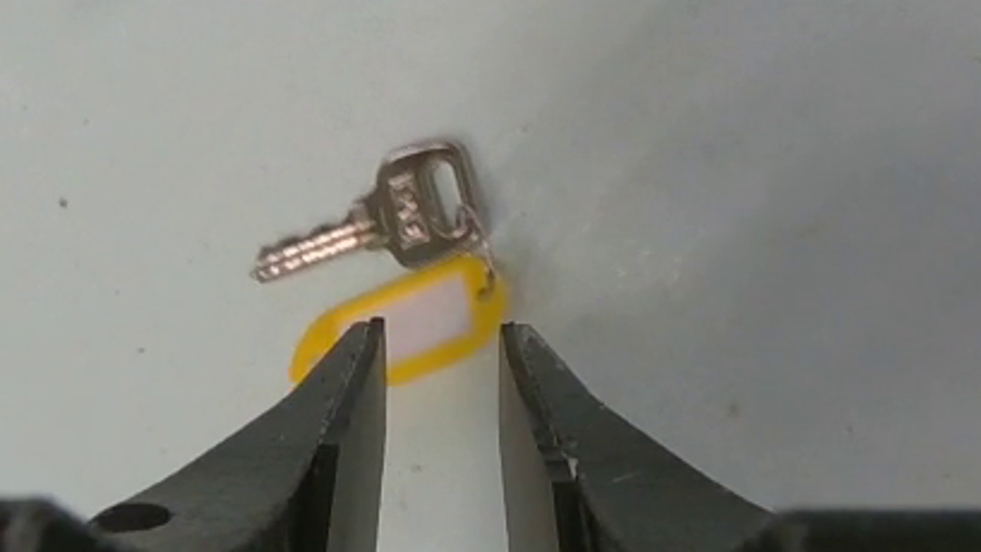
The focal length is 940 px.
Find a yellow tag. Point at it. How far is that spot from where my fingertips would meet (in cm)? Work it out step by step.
Where the fingertips would meet: at (439, 345), depth ≈ 14.9 cm
Yellow tag: at (440, 310), depth ≈ 19.1 cm
Forward = object depth - fingertip depth = 19.1 - 14.9 = 4.2 cm
Right of the fingertips ≈ 0.0 cm
Down from the fingertips ≈ -0.2 cm
Straight-line distance = √(forward² + right² + down²) = √(4.2² + 0.0² + (-0.2)²) = 4.2 cm
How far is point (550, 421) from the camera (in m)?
0.101
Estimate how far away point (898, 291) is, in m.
0.165
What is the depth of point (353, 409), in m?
0.106
